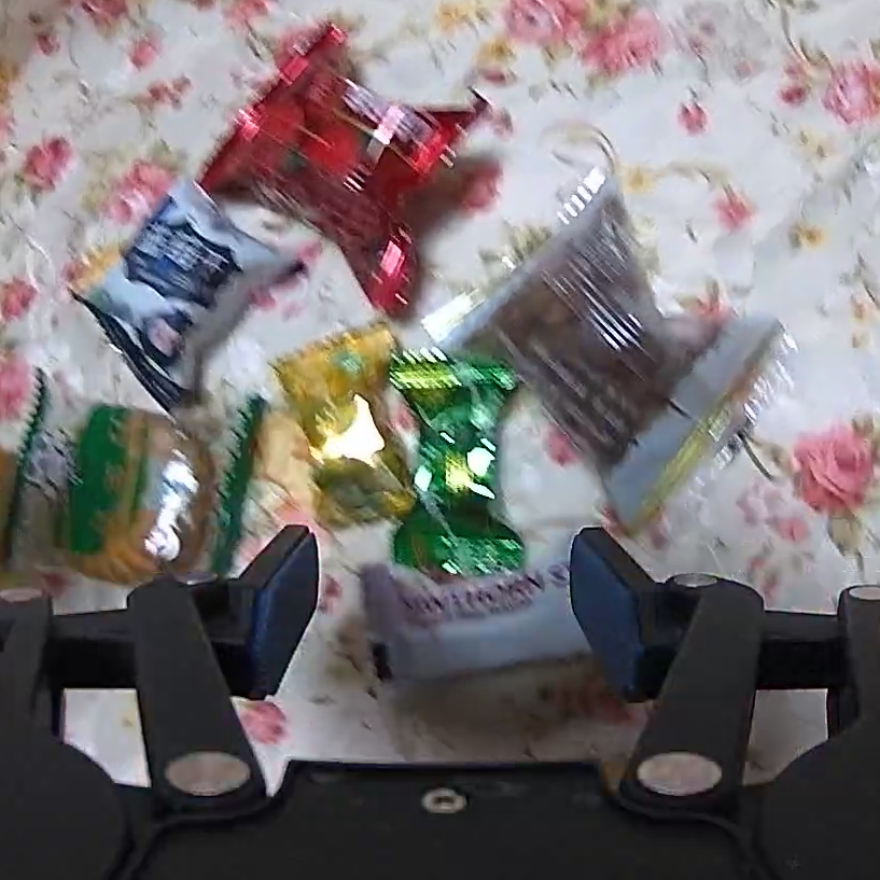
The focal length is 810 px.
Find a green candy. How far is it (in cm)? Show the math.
Location: (449, 469)
Endpoints: (455, 358), (458, 576)
Size in pixels = sqrt((458 - 455)**2 + (576 - 358)**2) = 218 px
Physical size ~ 5.7 cm
Depth = focal length * physical size / size in pixels = 810 * 5.7 / 218 = 21.2 cm
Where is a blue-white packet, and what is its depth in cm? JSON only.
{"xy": [176, 279], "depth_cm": 22.3}
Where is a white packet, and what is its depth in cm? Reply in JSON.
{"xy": [472, 613], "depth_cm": 19.5}
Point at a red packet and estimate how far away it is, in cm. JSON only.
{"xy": [343, 158], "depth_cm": 21.1}
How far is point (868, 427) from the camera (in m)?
0.193
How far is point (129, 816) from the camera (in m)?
0.050
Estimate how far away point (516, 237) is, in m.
0.231
